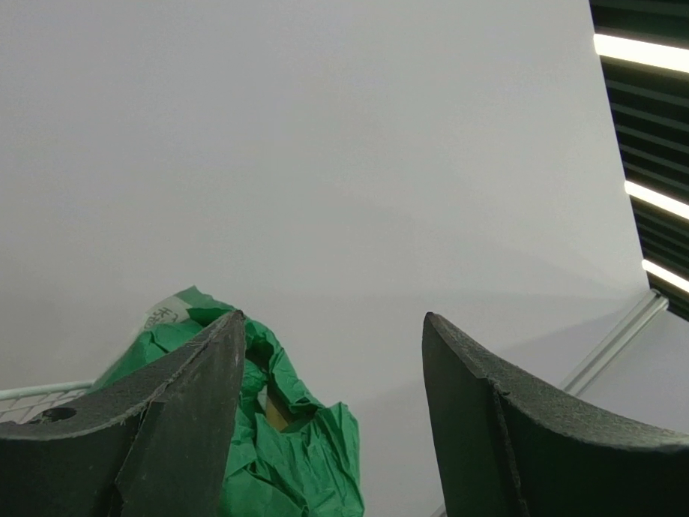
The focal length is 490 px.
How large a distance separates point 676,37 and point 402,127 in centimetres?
217.3

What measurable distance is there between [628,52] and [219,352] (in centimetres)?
253.2

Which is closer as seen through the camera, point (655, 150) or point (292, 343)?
point (292, 343)

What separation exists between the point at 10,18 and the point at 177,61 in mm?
88

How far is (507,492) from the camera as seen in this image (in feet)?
0.252

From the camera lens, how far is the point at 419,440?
27.40 inches

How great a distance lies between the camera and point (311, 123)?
37.6 cm

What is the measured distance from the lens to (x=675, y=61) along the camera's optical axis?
6.459 ft

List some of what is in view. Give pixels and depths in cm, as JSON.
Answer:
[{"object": "green roll", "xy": [299, 463], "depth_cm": 17.4}]

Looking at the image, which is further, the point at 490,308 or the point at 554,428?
the point at 490,308

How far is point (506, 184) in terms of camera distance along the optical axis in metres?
0.533

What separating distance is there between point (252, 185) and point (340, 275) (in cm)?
13.5

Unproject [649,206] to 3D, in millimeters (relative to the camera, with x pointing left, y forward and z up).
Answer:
(-1797, 2884, 304)

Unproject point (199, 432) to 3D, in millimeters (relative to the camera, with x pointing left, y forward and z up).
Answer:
(29, 97, -35)

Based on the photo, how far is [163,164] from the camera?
32.8cm

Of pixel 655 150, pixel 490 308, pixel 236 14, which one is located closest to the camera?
pixel 236 14

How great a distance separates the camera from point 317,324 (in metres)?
0.478

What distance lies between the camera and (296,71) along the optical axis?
1.147 feet
